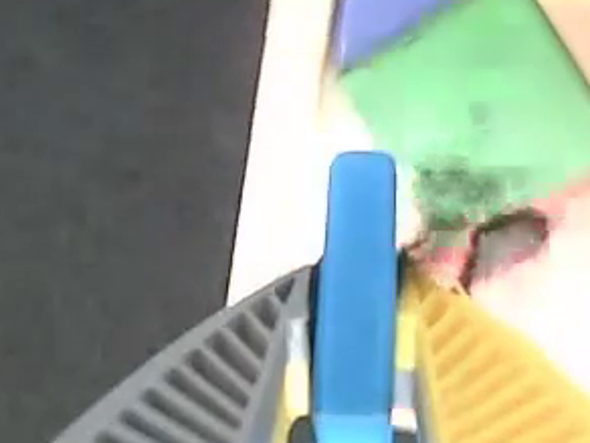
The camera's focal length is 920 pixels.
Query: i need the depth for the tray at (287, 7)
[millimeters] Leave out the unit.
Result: 148
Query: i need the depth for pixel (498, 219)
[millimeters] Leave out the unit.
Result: 155
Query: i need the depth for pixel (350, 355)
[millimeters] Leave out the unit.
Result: 118
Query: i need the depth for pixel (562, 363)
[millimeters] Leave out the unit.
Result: 166
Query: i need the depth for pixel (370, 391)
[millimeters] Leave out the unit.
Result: 116
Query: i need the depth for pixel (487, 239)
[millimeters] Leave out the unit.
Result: 156
